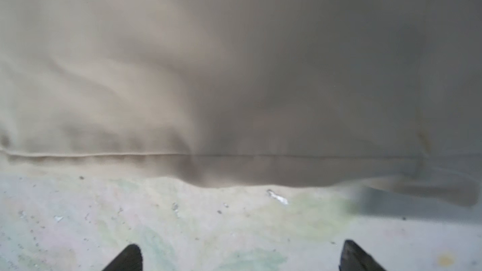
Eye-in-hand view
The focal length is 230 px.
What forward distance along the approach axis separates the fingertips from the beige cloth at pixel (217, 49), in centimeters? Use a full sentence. Looking down the gripper's axis, the fingertips are behind the beige cloth at pixel (217, 49) by 3.5cm.
